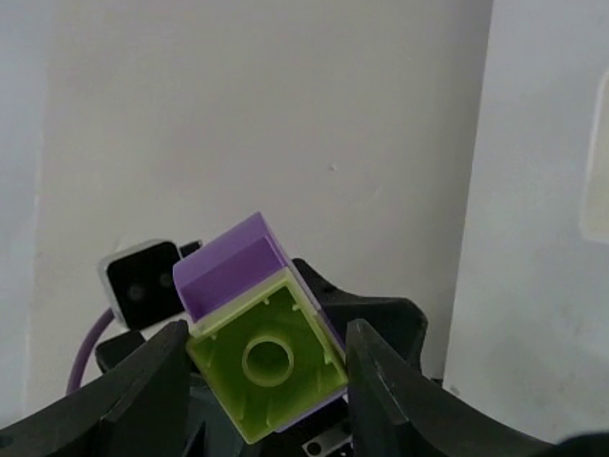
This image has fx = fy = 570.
**Question:** What does the lime studded brick near (267,356) measure across?
[a] 3.2 cm
[b] 5.6 cm
**Answer:** [a]

**Question:** Give me the depth of the lime studded brick near (267,356).
[a] 23.1 cm
[b] 15.0 cm
**Answer:** [b]

